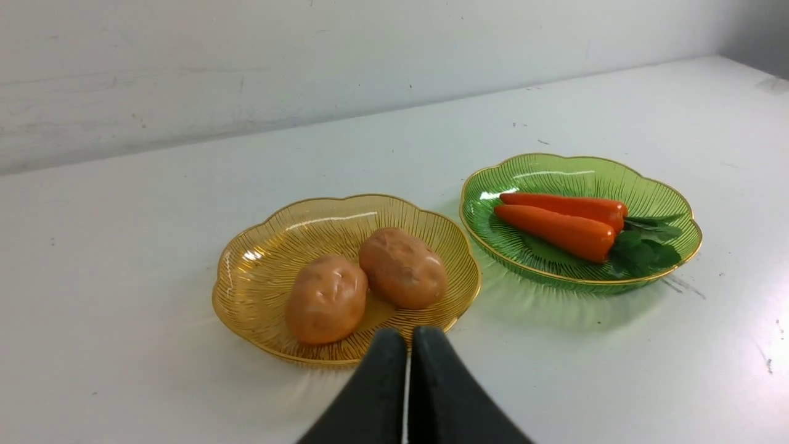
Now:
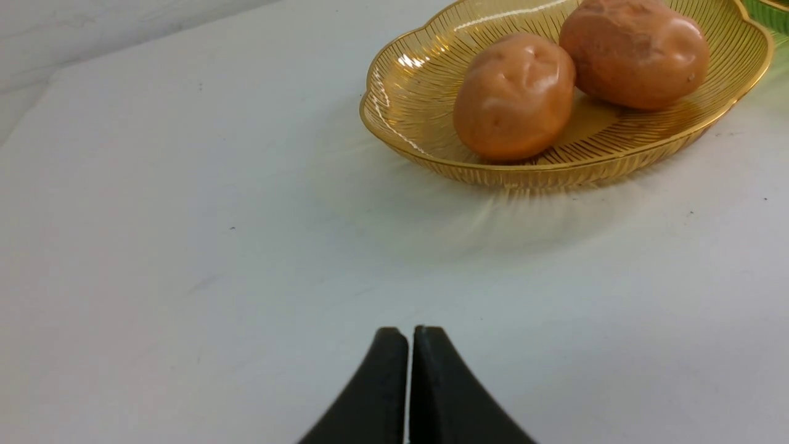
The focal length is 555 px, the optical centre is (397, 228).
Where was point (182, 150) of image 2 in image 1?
[38, 309]
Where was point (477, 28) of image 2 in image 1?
[306, 227]
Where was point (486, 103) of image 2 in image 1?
[308, 310]
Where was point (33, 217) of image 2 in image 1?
out of view
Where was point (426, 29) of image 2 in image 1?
[266, 225]
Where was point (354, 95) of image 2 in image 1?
[201, 268]
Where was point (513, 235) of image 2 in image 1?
[322, 402]
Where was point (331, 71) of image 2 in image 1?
[181, 238]
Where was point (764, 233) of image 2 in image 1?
hidden
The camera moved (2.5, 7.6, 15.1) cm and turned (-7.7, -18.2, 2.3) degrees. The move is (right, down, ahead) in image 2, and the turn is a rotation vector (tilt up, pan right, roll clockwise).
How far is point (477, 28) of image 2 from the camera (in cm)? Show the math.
In image 1: (306, 227)
Lens distortion: small
Without the rotation = (306, 227) rotated by (7.7, 18.2, -2.3) degrees = (483, 151)
Shift in y = 151 - 28 = 123 px
Pixels from centre = 151 - 228 = -77 px
Depth = (focal length * move down - pixels from centre * move ahead) / shift = (555 * 7.6 - (-77) * 15.1) / 123 = (4218 - (-1162.7)) / 123 = 5380.7 / 123 = 43.7 cm
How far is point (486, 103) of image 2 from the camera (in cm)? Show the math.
In image 1: (308, 310)
Lens distortion: small
Without the rotation = (308, 310) rotated by (7.7, 18.2, -2.3) degrees = (488, 234)
Shift in y = 234 - 103 = 131 px
Pixels from centre = 234 - 228 = 6 px
Depth = (focal length * move down - pixels from centre * move ahead) / shift = (555 * 7.6 - 6 * 15.1) / 131 = (4218 - 90.6) / 131 = 4127.4 / 131 = 31.5 cm
